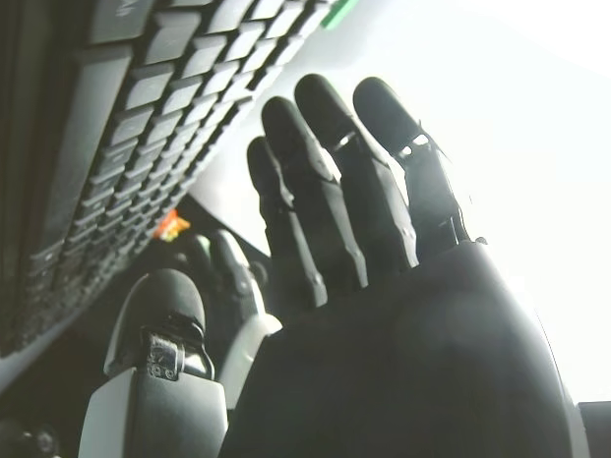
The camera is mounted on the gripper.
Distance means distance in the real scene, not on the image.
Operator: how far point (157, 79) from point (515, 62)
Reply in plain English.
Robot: distance from point (157, 79) to point (515, 62) is roughly 37.1 cm
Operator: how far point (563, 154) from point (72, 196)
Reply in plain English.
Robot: distance from point (563, 154) to point (72, 196) is roughly 46.5 cm
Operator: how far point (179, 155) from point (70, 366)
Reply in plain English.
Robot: distance from point (179, 155) to point (70, 366) is roughly 73.3 cm
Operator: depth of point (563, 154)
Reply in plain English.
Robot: Point (563, 154) lies at roughly 36.6 cm from the camera.
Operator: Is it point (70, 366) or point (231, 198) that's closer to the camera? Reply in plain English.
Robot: Depth-wise, of point (70, 366) and point (231, 198), the nearer is point (231, 198).
